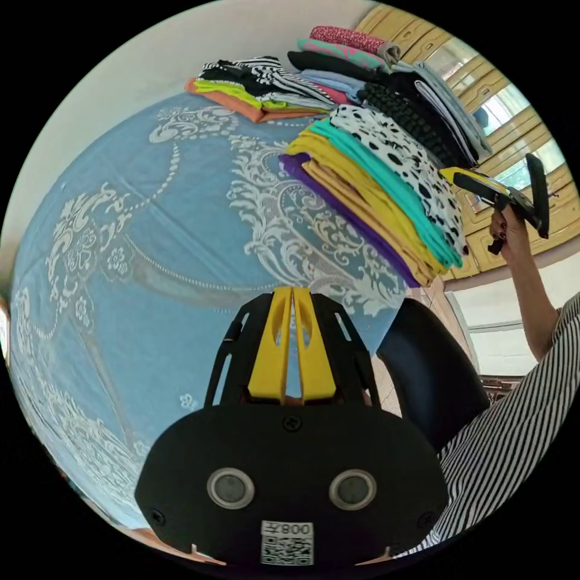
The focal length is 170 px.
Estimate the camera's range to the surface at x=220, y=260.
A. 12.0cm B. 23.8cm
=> B.
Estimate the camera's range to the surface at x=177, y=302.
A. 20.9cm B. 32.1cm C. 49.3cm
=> A.
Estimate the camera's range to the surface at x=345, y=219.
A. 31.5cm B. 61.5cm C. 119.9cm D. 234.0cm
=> A.
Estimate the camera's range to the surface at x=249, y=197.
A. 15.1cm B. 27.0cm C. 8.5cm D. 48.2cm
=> B.
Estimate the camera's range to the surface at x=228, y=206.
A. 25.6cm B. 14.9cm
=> A.
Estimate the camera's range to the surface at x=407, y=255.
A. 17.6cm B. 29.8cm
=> B.
